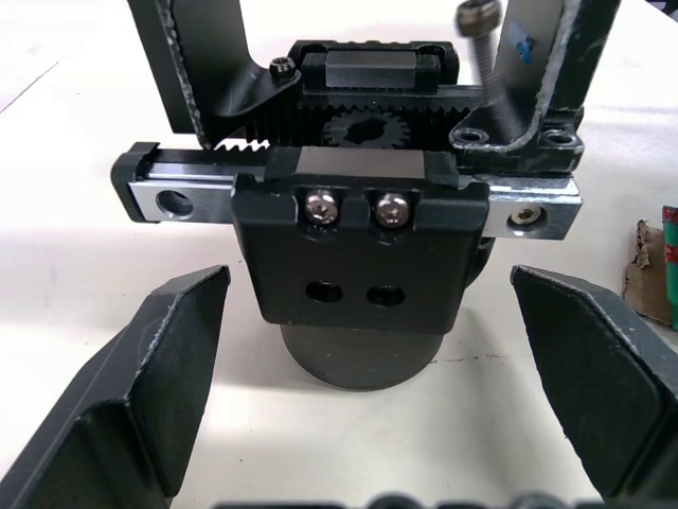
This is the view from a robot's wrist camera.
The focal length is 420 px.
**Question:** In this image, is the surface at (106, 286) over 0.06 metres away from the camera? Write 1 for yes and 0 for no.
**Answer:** 1

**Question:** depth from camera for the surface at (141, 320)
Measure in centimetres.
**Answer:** 7.2 centimetres.

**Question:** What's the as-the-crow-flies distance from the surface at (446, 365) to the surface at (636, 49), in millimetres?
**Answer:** 235 millimetres.

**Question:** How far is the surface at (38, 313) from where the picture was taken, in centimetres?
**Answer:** 12.4 centimetres.

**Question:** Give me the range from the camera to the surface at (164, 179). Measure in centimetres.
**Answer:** 7.5 centimetres.

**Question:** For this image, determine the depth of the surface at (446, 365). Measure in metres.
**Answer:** 0.109 metres.

